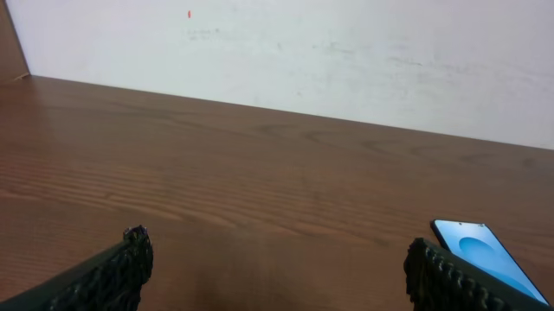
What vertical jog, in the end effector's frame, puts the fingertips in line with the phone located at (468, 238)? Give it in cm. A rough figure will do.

Down by 17 cm.

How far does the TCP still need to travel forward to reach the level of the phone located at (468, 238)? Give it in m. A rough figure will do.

0.19 m.

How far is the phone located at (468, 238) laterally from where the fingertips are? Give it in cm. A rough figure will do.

Right by 23 cm.

